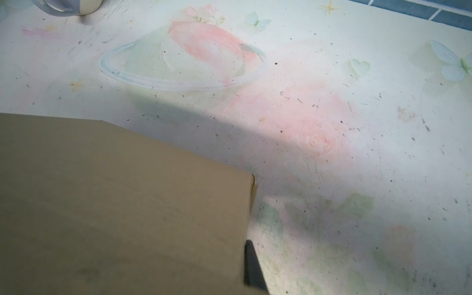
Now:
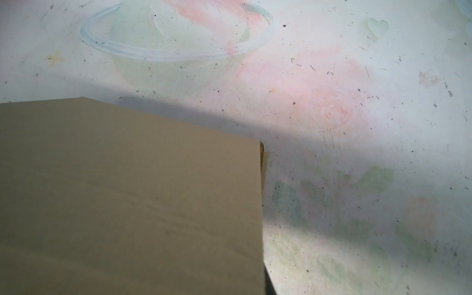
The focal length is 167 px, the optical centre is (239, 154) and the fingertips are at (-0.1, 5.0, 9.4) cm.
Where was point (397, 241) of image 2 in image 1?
[375, 267]
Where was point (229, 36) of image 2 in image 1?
[227, 71]
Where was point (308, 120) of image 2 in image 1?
[294, 147]
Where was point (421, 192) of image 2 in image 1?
[400, 221]
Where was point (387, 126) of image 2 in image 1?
[367, 156]
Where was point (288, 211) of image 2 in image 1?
[271, 232]
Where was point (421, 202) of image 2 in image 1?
[400, 230]
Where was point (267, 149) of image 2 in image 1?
[255, 174]
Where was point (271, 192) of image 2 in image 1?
[256, 212]
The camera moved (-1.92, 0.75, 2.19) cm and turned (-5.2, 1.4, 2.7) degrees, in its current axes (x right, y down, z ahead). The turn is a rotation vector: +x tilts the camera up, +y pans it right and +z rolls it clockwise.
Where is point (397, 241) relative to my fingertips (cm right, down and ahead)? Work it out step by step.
Same point in image 1: (375, 267)
Lens distortion: small
Without the rotation = (375, 267) rotated by (5.2, -1.4, -2.7) degrees = (366, 238)
Disparity in x = 366 - 397 = -31 px
Pixels from centre = 366 - 239 = 127 px
Depth = (focal length × move right - pixels from centre × move ahead) / disparity = (167 × (-1.92) - 127 × 2.19) / (-31) = (-320.64 - 278.13) / (-31) = -598.77 / (-31) = 19.3 cm
Right of the camera ≈ 18.3 cm
Down from the camera ≈ 9.4 cm
Offset = (right, down, depth) - fingertips = (18.3, 9.4, 19.3) - (-0.1, 5.0, 9.4) = (18.4, 4.4, 9.9) cm
Between the fingers? no
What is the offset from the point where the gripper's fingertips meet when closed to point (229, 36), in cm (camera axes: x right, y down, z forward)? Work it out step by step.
Same point in image 1: (227, 71)
Lens distortion: small, but non-square pixels can throw off triangulation
Depth by eye ≈ 24.5 cm
Right of the camera ≈ -1.5 cm
Down from the camera ≈ -16.3 cm
Offset = (right, down, depth) - fingertips = (-1.5, -16.3, 24.5) - (-0.1, 5.0, 9.4) = (-1.4, -21.3, 15.1) cm
Between the fingers? no
